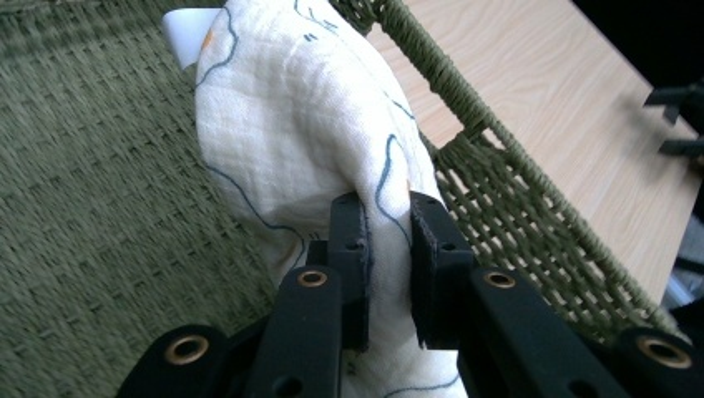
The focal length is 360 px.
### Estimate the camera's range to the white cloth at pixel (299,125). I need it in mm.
108

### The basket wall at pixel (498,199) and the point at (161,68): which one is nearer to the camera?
basket wall at pixel (498,199)

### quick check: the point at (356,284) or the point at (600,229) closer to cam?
point at (356,284)

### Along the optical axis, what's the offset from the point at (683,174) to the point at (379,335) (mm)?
-379

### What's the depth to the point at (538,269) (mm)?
204

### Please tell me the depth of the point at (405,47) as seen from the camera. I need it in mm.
193

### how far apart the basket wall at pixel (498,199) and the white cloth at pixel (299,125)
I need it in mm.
137

